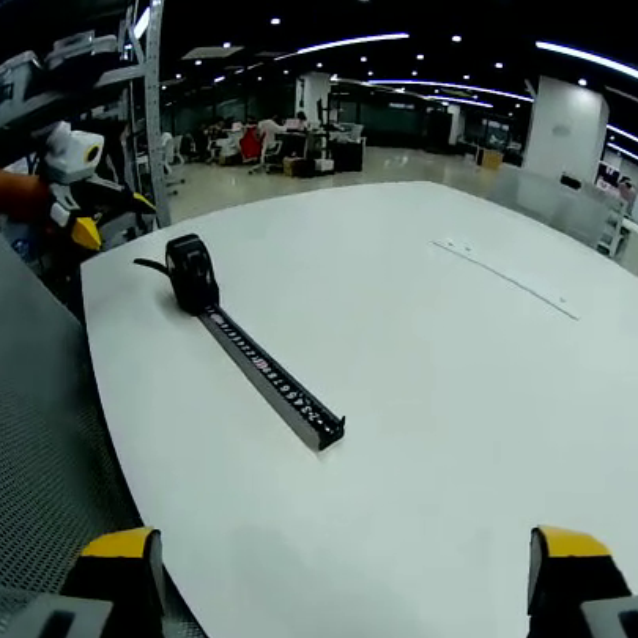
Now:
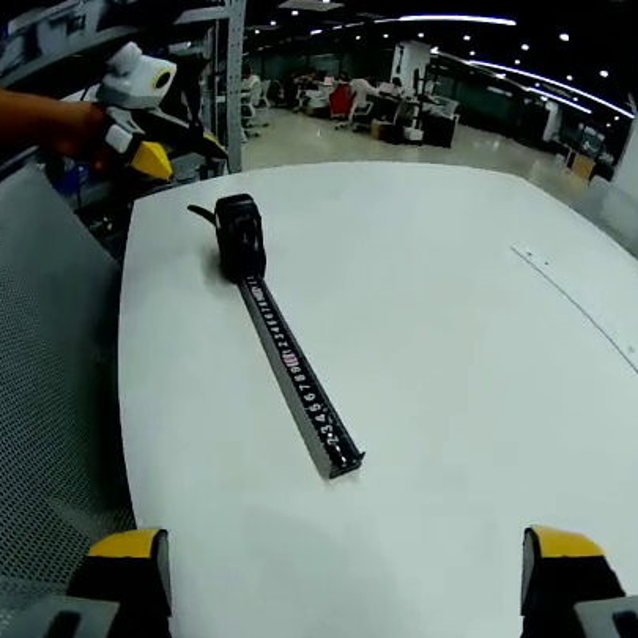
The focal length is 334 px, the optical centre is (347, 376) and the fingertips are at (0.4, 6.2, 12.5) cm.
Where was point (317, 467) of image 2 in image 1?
[304, 441]
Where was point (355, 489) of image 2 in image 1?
[343, 454]
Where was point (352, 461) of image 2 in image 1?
[335, 429]
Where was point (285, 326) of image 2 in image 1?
[249, 339]
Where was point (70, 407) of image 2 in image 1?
[55, 433]
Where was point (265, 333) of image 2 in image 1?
[232, 347]
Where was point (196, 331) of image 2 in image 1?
[166, 359]
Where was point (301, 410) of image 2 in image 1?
[279, 399]
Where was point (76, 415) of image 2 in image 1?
[62, 439]
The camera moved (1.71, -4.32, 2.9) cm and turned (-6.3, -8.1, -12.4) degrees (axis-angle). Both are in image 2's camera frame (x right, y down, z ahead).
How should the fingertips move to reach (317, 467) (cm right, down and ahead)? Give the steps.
Same point in image 1: (304, 441)
Lens distortion: small
Without the rotation = (304, 441) rotated by (6.3, 8.1, 12.4) degrees = (343, 398)
Disparity in y = 398 − 467 = -69 px
Pixels from centre = 398 − 376 = 22 px
Depth = (focal length × move down − pixels from centre × move ahead) / disparity = (334 × (-4.32) − 22 × 2.9) / (-69) = (-1442.88 − 63.8) / (-69) = -1506.68 / (-69) = 21.8 cm
Right of the camera ≈ -2.0 cm
Down from the camera ≈ 6.1 cm
Offset = (right, down, depth) − fingertips = (-2.0, 6.1, 21.8) − (0.4, 6.2, 12.5) = (-2.4, -0.1, 9.3) cm
Between the fingers? no
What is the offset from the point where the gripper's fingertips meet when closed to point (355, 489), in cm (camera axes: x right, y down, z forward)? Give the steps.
Same point in image 1: (343, 454)
Lens distortion: small
Without the rotation = (343, 454) rotated by (6.3, 8.1, 12.4) degrees = (377, 419)
Disparity in y = 419 − 489 = -70 px
Pixels from centre = 419 − 376 = 43 px
Depth = (focal length × move down − pixels from centre × move ahead) / disparity = (334 × (-4.32) − 43 × 2.9) / (-70) = (-1442.88 − 124.7) / (-70) = -1567.58 / (-70) = 22.4 cm
Right of the camera ≈ 0.6 cm
Down from the camera ≈ 7.8 cm
Offset = (right, down, depth) − fingertips = (0.6, 7.8, 22.4) − (0.4, 6.2, 12.5) = (0.2, 1.6, 9.9) cm
Between the fingers? no
